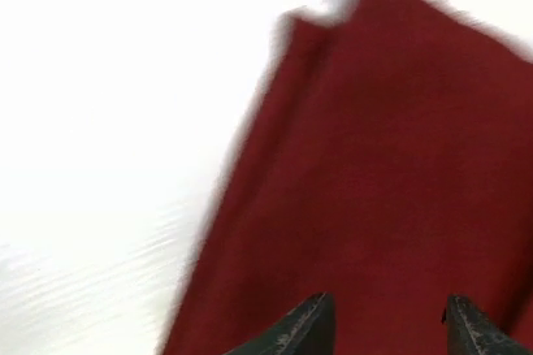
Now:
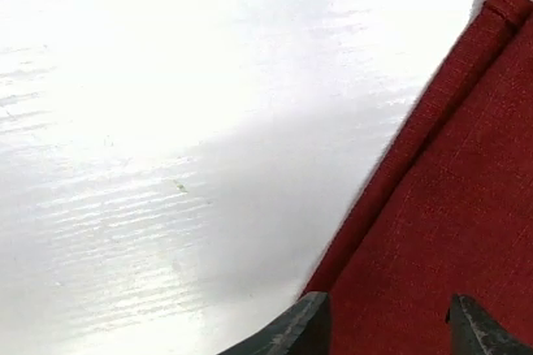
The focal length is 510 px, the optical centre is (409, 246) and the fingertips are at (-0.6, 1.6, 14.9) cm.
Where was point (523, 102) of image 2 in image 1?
[347, 124]
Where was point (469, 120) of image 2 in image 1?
[297, 148]
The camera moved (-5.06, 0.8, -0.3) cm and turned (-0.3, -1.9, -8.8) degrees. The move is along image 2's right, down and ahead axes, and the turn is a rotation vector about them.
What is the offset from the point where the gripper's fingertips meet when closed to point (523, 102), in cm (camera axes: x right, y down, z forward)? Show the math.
Match in image 1: (347, 124)
Lens distortion: small
With the camera's turn undone = (347, 124) rotated by (0.3, 1.9, 8.8) degrees = (384, 115)
Shift in x = 384 - 523 = -139 px
Pixels from centre = 384 - 409 = -25 px
Depth = (focal length * move right - pixels from centre * move ahead) / shift = (510 * (-5.06) - (-25) * (-0.3)) / (-139) = (-2580.6 - 7.5) / (-139) = -2588.1 / (-139) = 18.6 cm
Right of the camera = (x - centre x) * depth / focal length = (523 - 409) * 18.6 / 510 = 4.2 cm
Down from the camera = (y - centre y) * depth / focal length = (102 - 246) * 18.6 / 510 = -5.3 cm
Offset = (right, down, depth) - fingertips = (4.2, -5.3, 18.6) - (-0.6, 1.6, 14.9) = (4.8, -6.9, 3.7) cm
Would the fingertips close on that exact spot? no
